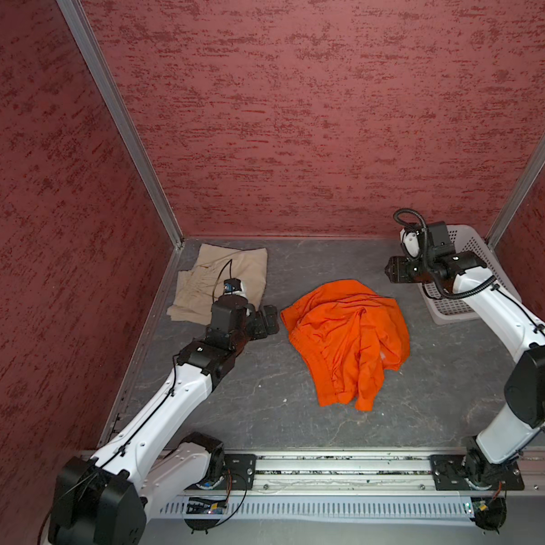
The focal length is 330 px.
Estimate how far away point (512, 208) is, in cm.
113.8
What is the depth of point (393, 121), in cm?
92.4
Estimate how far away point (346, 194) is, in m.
1.113
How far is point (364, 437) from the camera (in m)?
0.801
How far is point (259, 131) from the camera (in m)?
0.947
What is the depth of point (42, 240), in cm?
66.3
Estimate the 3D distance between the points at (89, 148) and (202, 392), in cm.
66.8
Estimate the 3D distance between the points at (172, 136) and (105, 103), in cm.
17.2
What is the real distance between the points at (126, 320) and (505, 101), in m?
1.222
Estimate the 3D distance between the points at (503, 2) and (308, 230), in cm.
82.6
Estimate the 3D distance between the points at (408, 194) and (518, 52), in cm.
45.9
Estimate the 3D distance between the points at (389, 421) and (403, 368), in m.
0.151
